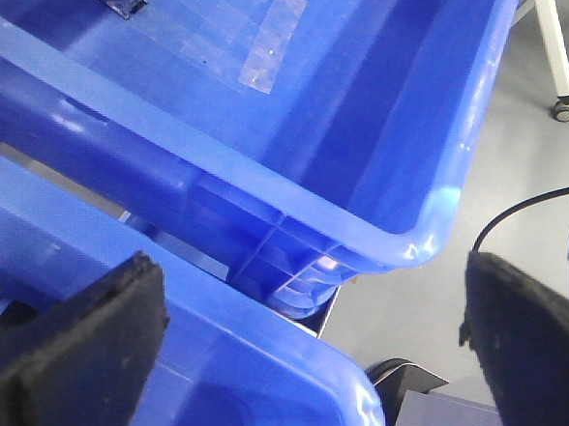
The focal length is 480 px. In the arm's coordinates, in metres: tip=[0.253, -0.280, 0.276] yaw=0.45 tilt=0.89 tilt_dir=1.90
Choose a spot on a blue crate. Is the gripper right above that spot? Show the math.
Blue crate: at (281, 117)
Where the gripper would land: (273, 362)
Offset right in the picture ≈ 0.012 m
Offset up in the picture ≈ 0.222 m
Picture right, in the arm's axes = (cos(yaw), sin(yaw)) = (cos(0.45), sin(0.45)) = (0.900, 0.435)
Picture up, in the arm's axes = (-sin(yaw), cos(yaw)) = (-0.435, 0.900)
Move = offset right * picture right + offset up * picture up = 0.012 * (0.900, 0.435) + 0.222 * (-0.435, 0.900) = (-0.086, 0.205) m
Goal = tip + move = (0.253, -0.280) + (-0.086, 0.205) = (0.167, -0.075) m
Length of the move = sqrt((-0.086)^2 + 0.205^2) = 0.222 m
Lined up (within 0.02 m)? 0.222 >= 0.02, so no
